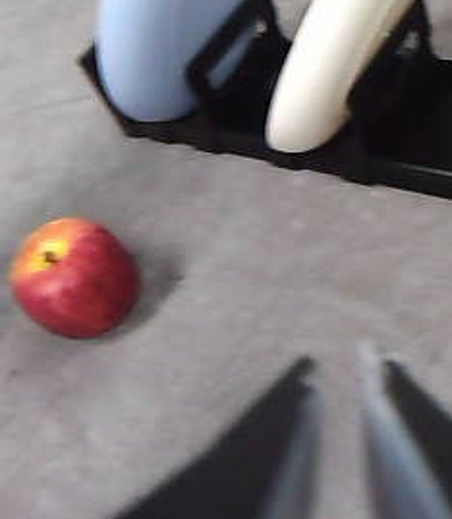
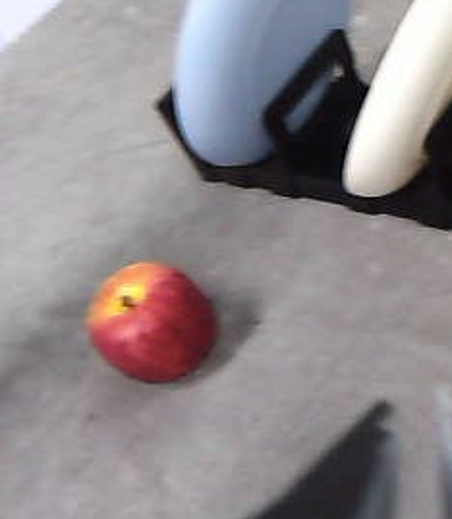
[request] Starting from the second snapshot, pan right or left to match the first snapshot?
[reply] right
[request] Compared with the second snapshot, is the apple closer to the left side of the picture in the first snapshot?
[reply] yes
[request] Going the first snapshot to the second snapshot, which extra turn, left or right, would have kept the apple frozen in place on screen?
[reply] right
